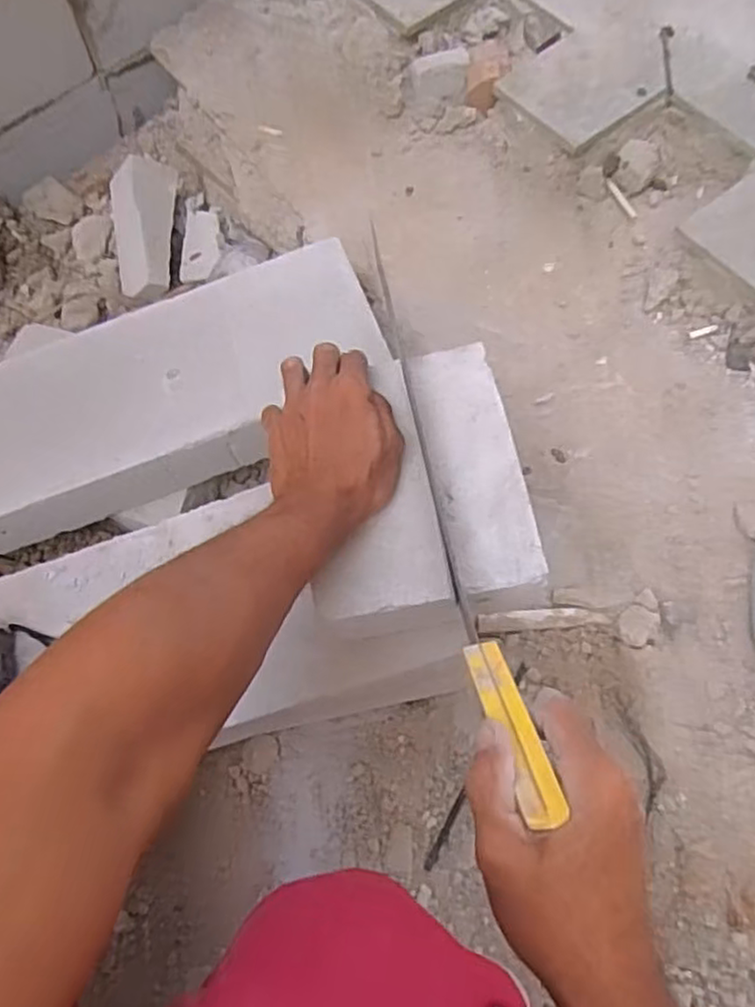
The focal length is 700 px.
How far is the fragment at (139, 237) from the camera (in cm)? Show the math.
Edge pixels: (147, 156), (135, 300)
Real size ~ 20.7 cm
Size in the image = sqrt((147 - 135)**2 + (300 - 156)**2) = 144 px
Depth = focal length * real size / size in the image = 700 * 20.7 / 144 = 100.6 cm
